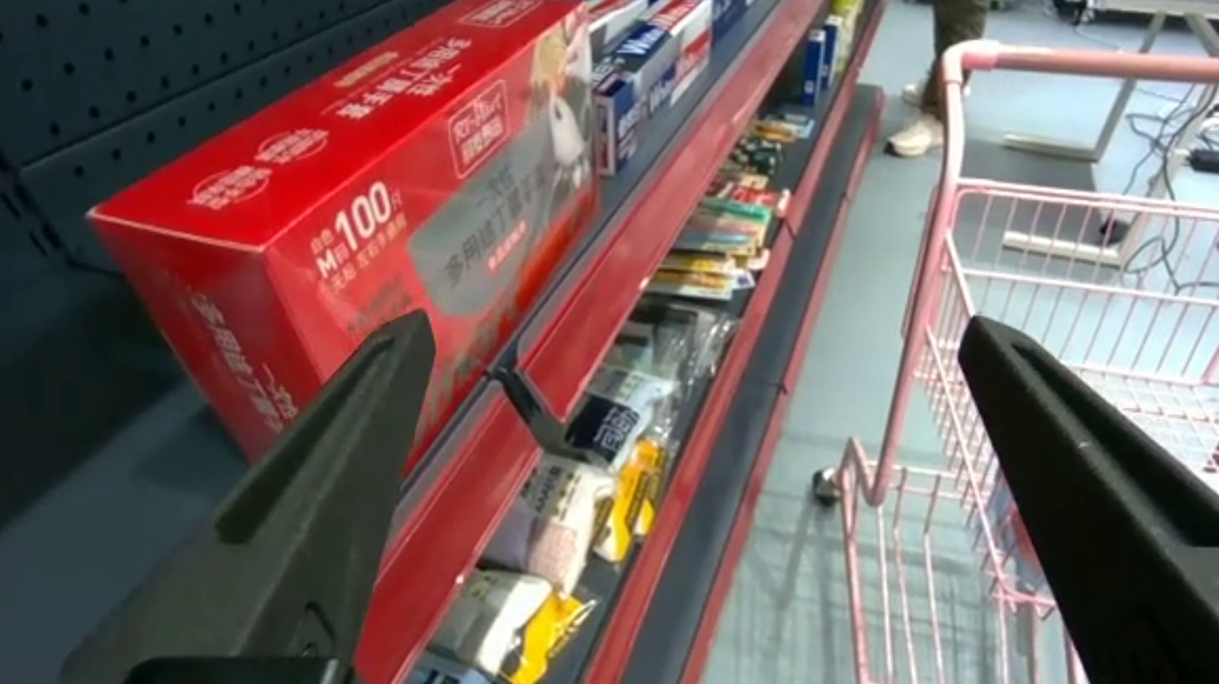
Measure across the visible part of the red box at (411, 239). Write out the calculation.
Real size ~ 12.8 cm
Opposite edges: (319, 79), (482, 363)
Size in the image = sqrt((482 - 319)**2 + (363 - 79)**2) = 327 px
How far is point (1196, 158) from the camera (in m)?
2.164
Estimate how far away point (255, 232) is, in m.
0.193
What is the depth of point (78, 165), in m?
0.415
